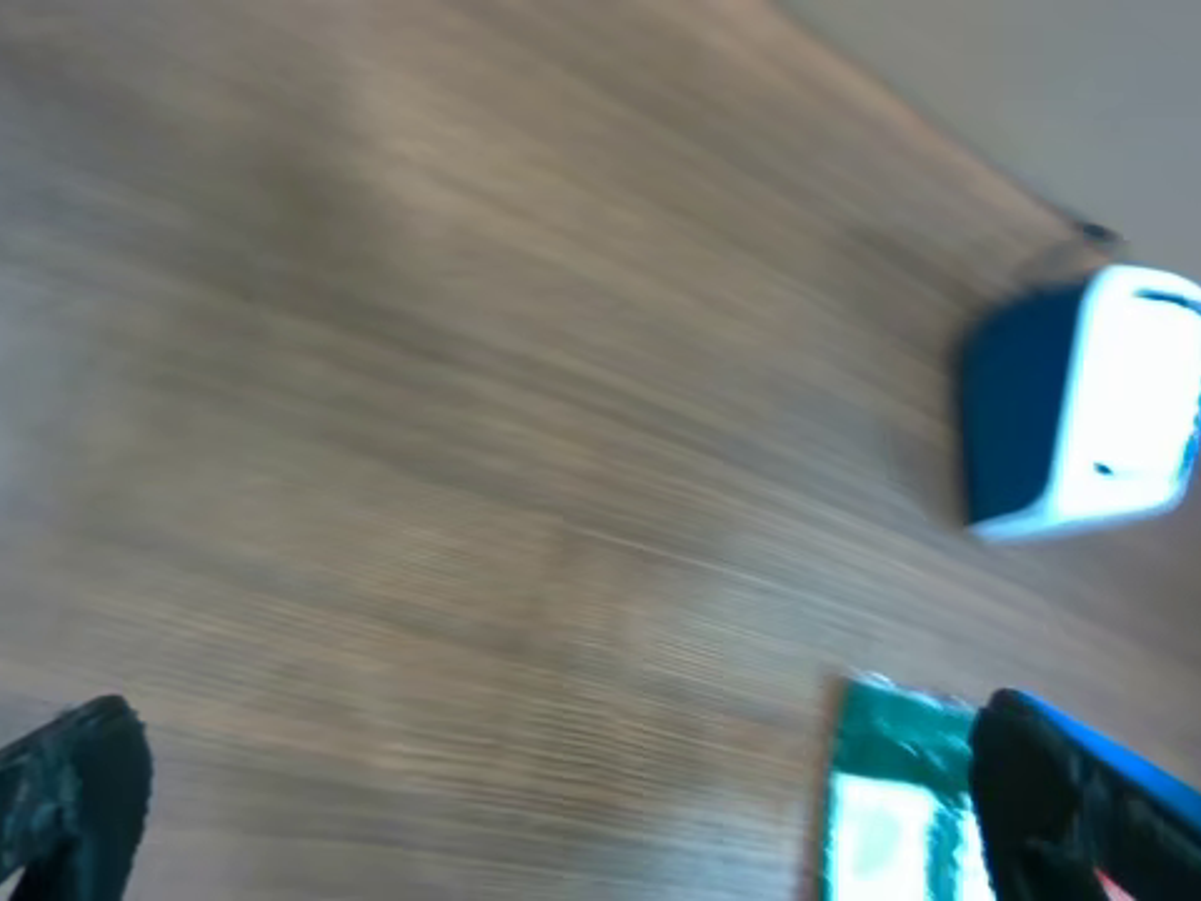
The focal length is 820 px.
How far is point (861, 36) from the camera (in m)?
0.409
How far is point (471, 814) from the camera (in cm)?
27.6
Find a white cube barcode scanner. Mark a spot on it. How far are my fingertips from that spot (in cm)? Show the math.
Where the fingertips would meet: at (557, 739), depth ≈ 9.5 cm
White cube barcode scanner: at (1089, 364), depth ≈ 34.4 cm
Ahead = object depth - fingertip depth = 34.4 - 9.5 = 24.9 cm
Right of the fingertips ≈ 22.4 cm
Down from the fingertips ≈ -7.1 cm
Total distance = sqrt(ahead^2 + right^2 + down^2) = sqrt(24.9^2 + 22.4^2 + (-7.1)^2) = 34.2 cm
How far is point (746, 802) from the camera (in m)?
0.326
